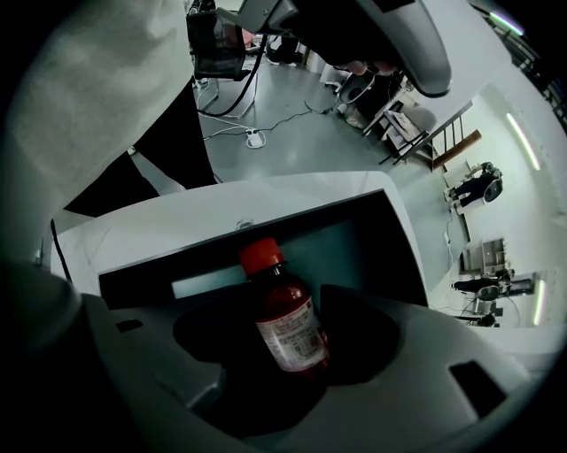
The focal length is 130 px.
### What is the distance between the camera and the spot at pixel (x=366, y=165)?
I'd say 136 cm.

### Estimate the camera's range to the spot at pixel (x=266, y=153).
Roughly 112 cm from the viewpoint.

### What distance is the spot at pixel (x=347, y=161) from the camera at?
Approximately 130 cm.

